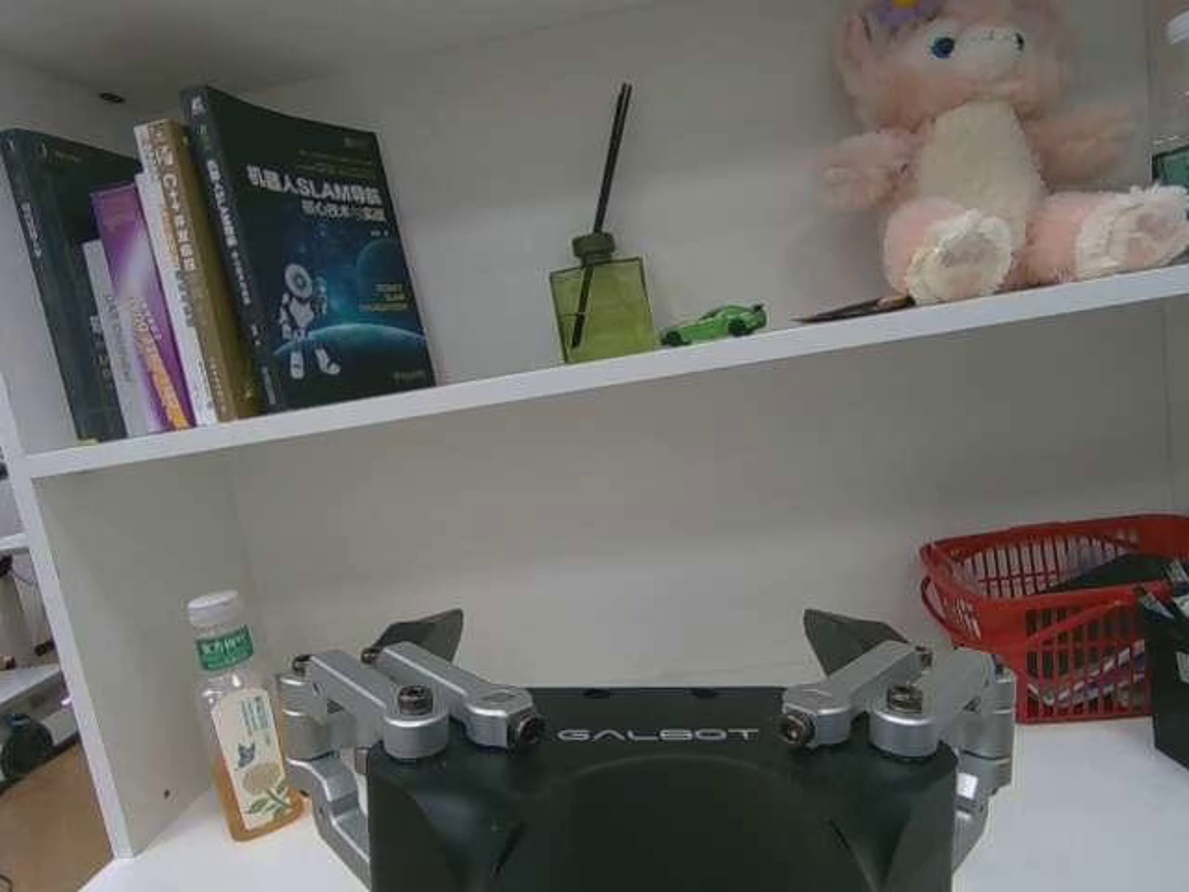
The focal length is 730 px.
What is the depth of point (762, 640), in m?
0.77
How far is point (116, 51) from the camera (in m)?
0.62
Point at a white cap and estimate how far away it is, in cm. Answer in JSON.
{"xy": [216, 608], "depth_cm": 59.8}
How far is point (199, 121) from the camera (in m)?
0.56
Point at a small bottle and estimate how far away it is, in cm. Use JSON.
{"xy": [236, 705], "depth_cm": 59.6}
